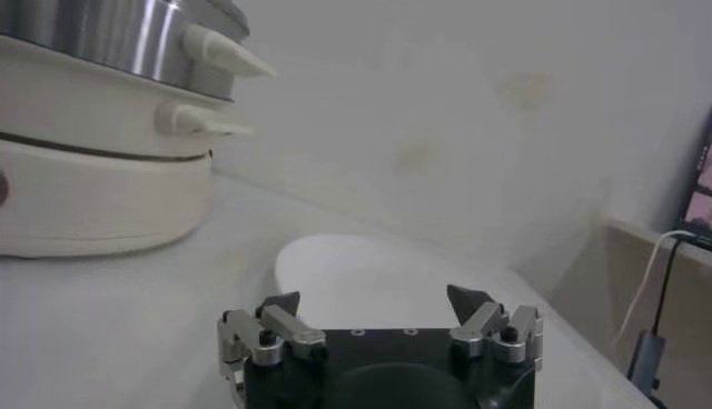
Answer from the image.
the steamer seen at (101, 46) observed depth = 9.5in
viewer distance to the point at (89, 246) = 11.0in
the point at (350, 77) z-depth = 26.0in
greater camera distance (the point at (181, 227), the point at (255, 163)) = The point at (255, 163)
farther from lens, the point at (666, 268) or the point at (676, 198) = The point at (676, 198)
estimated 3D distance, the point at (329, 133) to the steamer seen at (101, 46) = 17.8in
